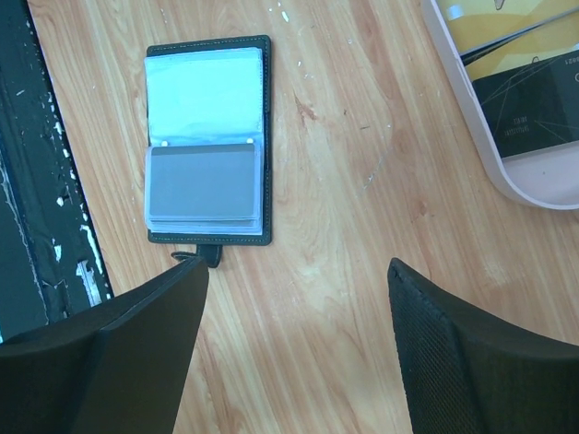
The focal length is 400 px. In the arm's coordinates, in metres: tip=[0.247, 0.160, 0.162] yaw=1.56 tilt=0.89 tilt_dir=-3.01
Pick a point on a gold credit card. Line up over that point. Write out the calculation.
Gold credit card: pixel (566, 35)
Where the gripper would land: (335, 243)
Gap right in the picture ≈ 0.151 m
Gap up in the picture ≈ 0.136 m
Picture right, in the arm's axes = (cos(yaw), sin(yaw)) = (cos(1.56), sin(1.56)) = (0.011, 1.000)
Picture up, in the arm's axes = (-sin(yaw), cos(yaw)) = (-1.000, 0.011)
Move = gap right · picture right + gap up · picture up = 0.151 · (0.011, 1.000) + 0.136 · (-1.000, 0.011) = (-0.134, 0.152) m
Target = tip + move = (0.247, 0.160) + (-0.134, 0.152) = (0.113, 0.312) m
Length of the move = √((-0.134)² + 0.152²) = 0.203 m
Lined up before moving (within 0.02 m)? 0.203 ≥ 0.02, so no
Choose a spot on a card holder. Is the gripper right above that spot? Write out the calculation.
Card holder: pixel (207, 147)
Where the gripper would land: (335, 243)
Gap right in the picture ≈ -0.096 m
Gap up in the picture ≈ 0.072 m
Picture right, in the arm's axes = (cos(yaw), sin(yaw)) = (cos(1.56), sin(1.56)) = (0.011, 1.000)
Picture up, in the arm's axes = (-sin(yaw), cos(yaw)) = (-1.000, 0.011)
Move = gap right · picture right + gap up · picture up = -0.096 · (0.011, 1.000) + 0.072 · (-1.000, 0.011) = (-0.073, -0.095) m
Target = tip + move = (0.247, 0.160) + (-0.073, -0.095) = (0.174, 0.065) m
Length of the move = √((-0.073)² + (-0.095)²) = 0.120 m
Lined up (within 0.02 m)? 0.120 ≥ 0.02, so no
